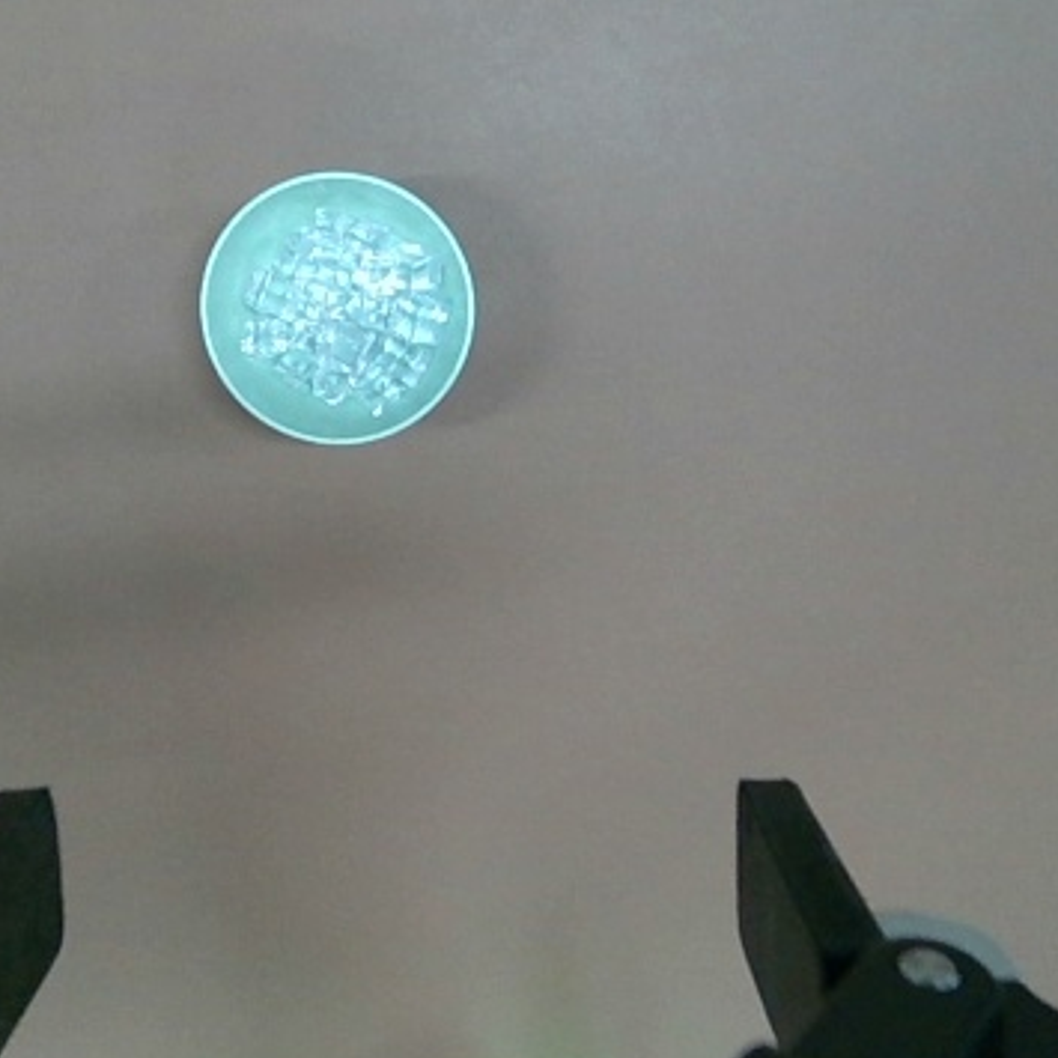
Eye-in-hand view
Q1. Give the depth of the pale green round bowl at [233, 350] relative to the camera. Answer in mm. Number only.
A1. 586

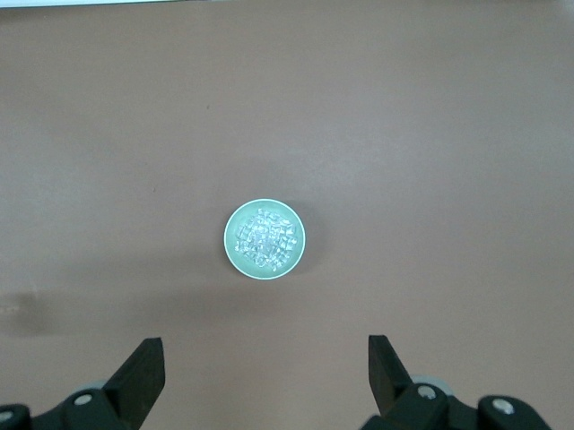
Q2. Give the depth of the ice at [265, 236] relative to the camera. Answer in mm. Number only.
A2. 602

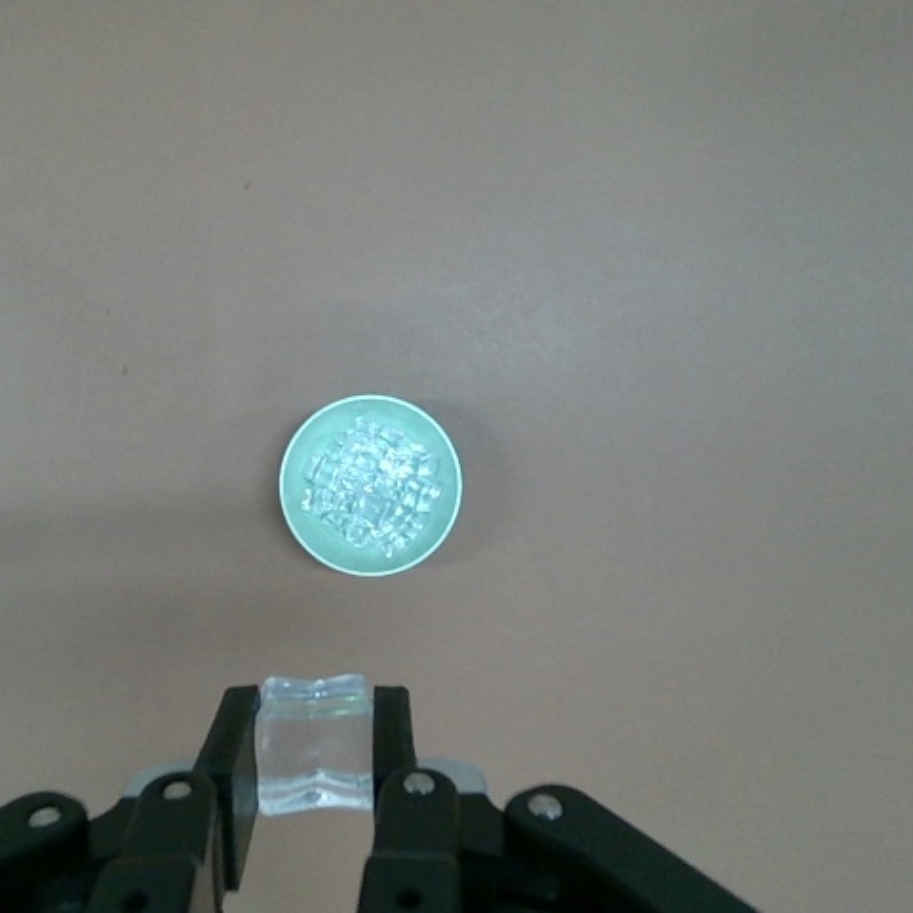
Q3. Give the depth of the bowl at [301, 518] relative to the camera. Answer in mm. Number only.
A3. 563

